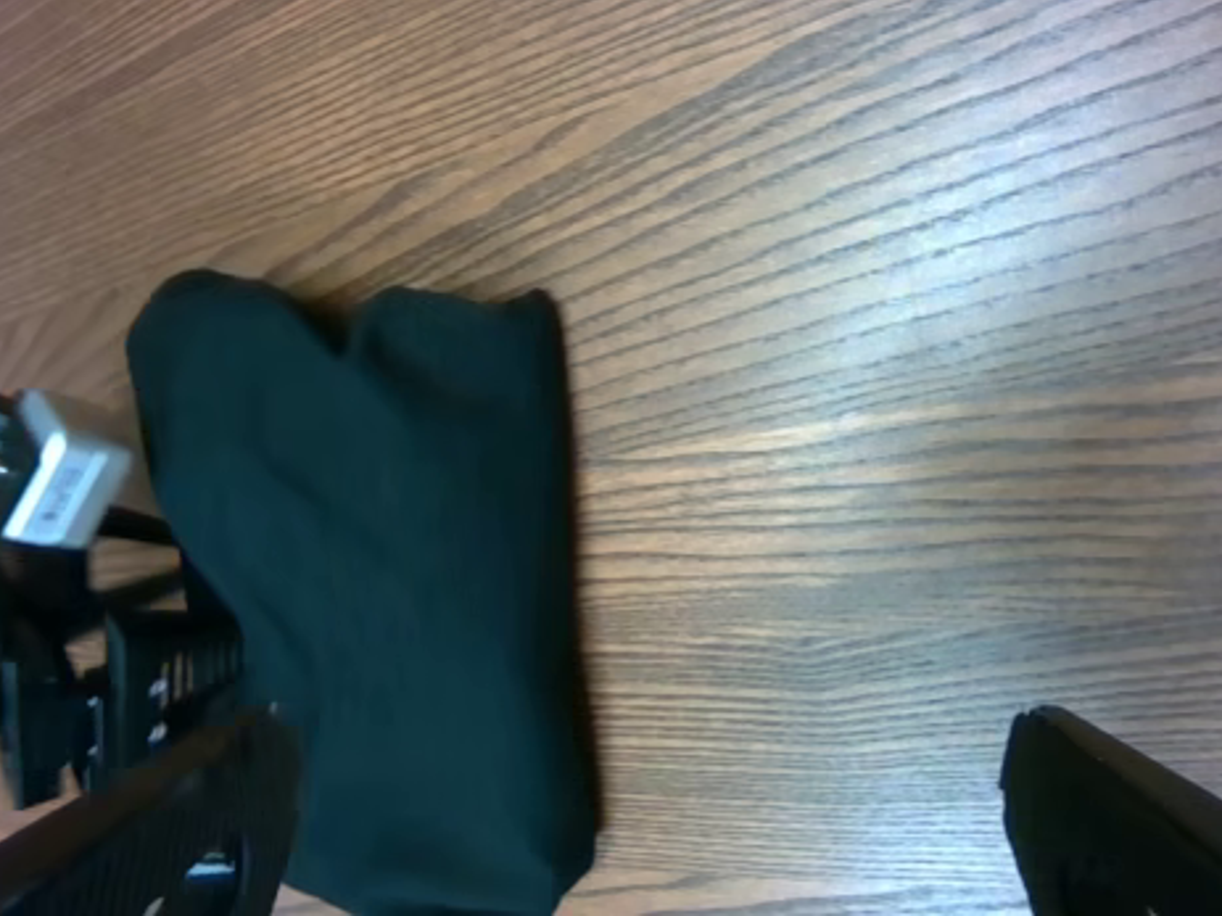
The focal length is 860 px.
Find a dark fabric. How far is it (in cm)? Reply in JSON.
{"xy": [360, 455], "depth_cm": 31.1}
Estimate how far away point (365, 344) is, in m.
0.31
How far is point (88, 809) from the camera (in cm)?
6.8
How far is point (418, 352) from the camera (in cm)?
31.0
